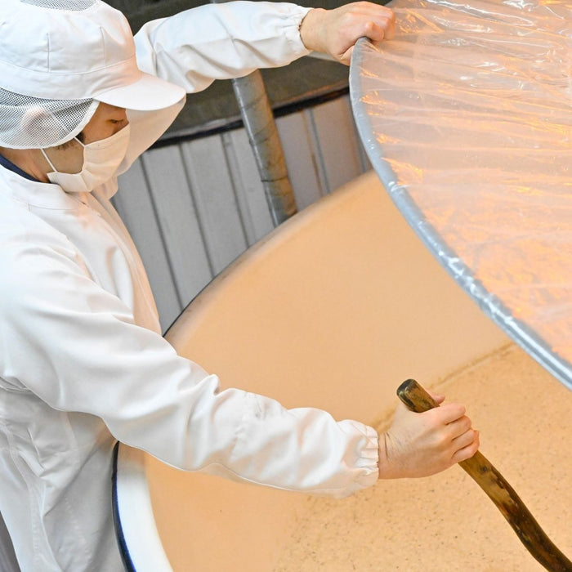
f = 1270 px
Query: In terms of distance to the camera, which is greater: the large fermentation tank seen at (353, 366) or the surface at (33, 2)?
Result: the large fermentation tank seen at (353, 366)
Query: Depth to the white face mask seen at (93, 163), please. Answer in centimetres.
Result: 179.9 centimetres
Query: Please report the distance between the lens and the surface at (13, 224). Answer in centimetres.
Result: 169.5 centimetres
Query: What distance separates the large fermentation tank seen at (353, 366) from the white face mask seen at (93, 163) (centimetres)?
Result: 86.5 centimetres
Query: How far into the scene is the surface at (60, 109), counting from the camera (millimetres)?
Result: 1719 millimetres
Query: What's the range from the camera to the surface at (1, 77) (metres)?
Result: 1.696 metres
